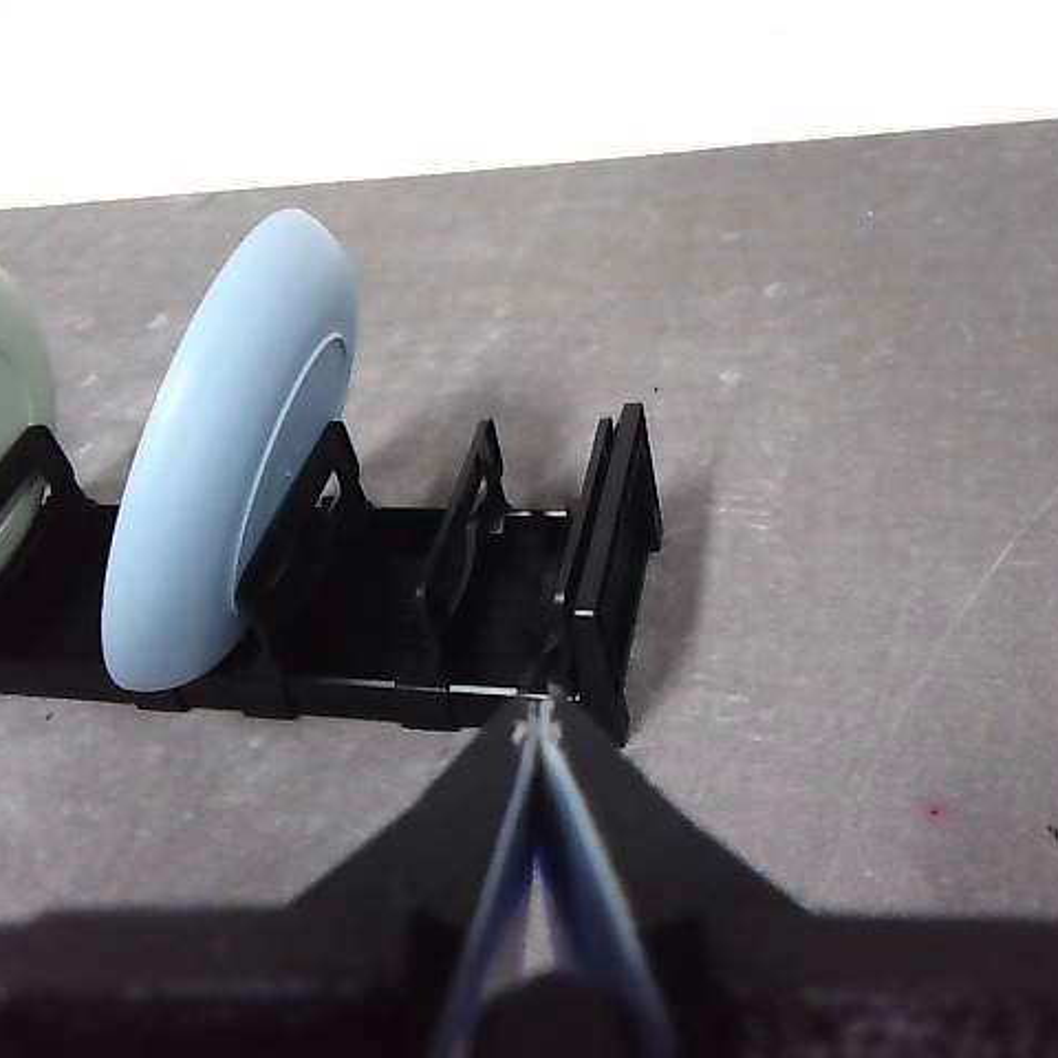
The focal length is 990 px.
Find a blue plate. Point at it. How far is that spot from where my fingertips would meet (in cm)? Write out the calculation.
Where the fingertips would meet: at (539, 717), depth ≈ 13.4 cm
Blue plate: at (225, 508), depth ≈ 32.8 cm
Ahead = object depth − fingertip depth = 32.8 − 13.4 = 19.4 cm
Right of the fingertips ≈ -10.3 cm
Down from the fingertips ≈ -3.2 cm
Straight-line distance = √(ahead² + right² + down²) = √(19.4² + (-10.3)² + (-3.2)²) = 22.2 cm
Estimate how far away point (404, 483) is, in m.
0.529
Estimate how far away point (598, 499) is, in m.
0.383
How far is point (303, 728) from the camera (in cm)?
42.2
